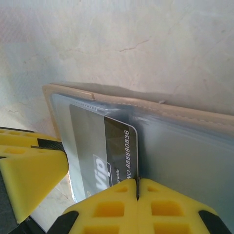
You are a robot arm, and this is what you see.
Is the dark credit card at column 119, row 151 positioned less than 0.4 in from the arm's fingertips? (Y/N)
N
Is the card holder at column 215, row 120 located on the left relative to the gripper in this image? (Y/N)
N
